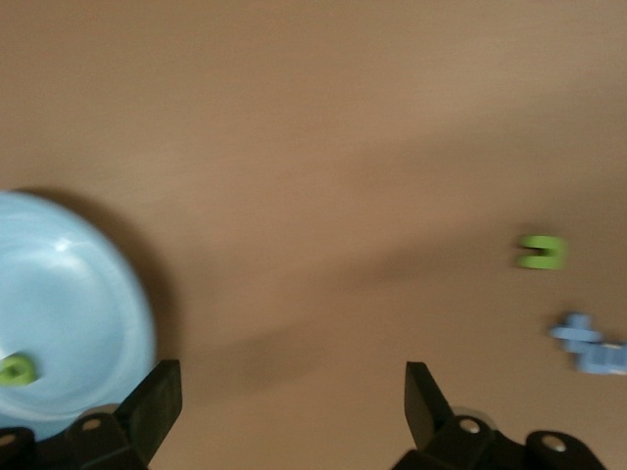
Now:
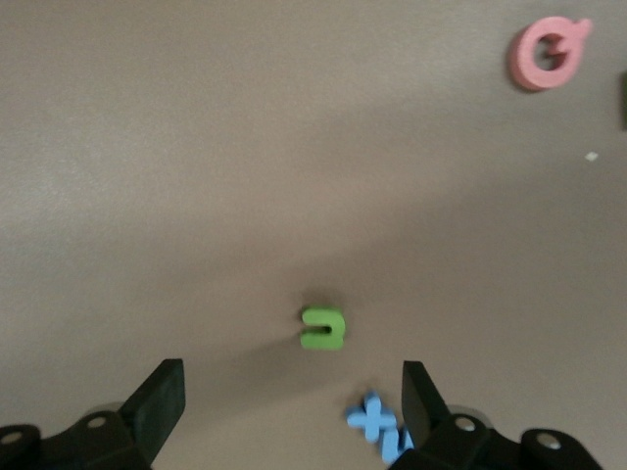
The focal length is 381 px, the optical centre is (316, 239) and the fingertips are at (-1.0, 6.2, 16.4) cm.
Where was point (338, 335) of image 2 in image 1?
[558, 256]
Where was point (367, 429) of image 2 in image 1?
[575, 341]
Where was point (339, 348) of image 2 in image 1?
[557, 267]
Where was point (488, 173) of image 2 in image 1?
out of view
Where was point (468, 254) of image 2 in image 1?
out of view
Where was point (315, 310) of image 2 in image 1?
[538, 236]
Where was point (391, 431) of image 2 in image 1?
[597, 345]
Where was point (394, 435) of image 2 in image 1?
[601, 348]
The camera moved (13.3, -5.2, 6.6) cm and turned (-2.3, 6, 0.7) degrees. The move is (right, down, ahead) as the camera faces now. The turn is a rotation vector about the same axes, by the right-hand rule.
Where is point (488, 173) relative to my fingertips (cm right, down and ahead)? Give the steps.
Match in image 1: out of view, so can't triangulate
Depth by eye ≈ 20.6 cm
Right of the camera = (x - centre x) * depth / focal length = (488 - 316) * 20.6 / 381 = 9.3 cm
Down from the camera = (y - centre y) * depth / focal length = (173 - 239) * 20.6 / 381 = -3.6 cm
Offset = (right, down, depth) - fingertips = (9.3, -3.6, 20.6) - (-1.0, 6.2, 16.4) = (10.3, -9.8, 4.2) cm
Would closing now pinch that exact spot? no
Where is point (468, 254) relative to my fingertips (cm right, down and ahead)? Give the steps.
Match in image 1: out of view, so can't triangulate
Depth by eye ≈ 21.6 cm
Right of the camera = (x - centre x) * depth / focal length = (468 - 316) * 21.6 / 381 = 8.6 cm
Down from the camera = (y - centre y) * depth / focal length = (254 - 239) * 21.6 / 381 = 0.9 cm
Offset = (right, down, depth) - fingertips = (8.6, 0.9, 21.6) - (-1.0, 6.2, 16.4) = (9.6, -5.3, 5.2) cm
Would closing now pinch that exact spot? no
